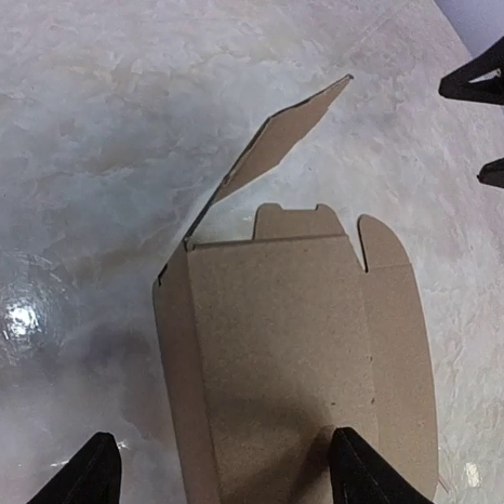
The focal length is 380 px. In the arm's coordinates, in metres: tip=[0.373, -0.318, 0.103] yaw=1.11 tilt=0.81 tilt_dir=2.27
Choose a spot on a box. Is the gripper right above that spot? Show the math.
Box: at (293, 341)
Where the gripper would land: (223, 449)
Offset right in the image ≈ 0.015 m
Offset up in the image ≈ 0.029 m
Image right, in the arm's axes = (cos(yaw), sin(yaw)) = (cos(1.11), sin(1.11)) = (0.445, 0.896)
Image up, in the arm's axes = (-sin(yaw), cos(yaw)) = (-0.896, 0.445)
Move = offset right × image right + offset up × image up = 0.015 × (0.445, 0.896) + 0.029 × (-0.896, 0.445) = (-0.019, 0.026) m
New position = tip + move = (0.373, -0.318) + (-0.019, 0.026) = (0.354, -0.292) m
Length of the move = √((-0.019)² + 0.026²) = 0.032 m
Lined up (within 0.02 m)? 0.032 ≥ 0.02, so no
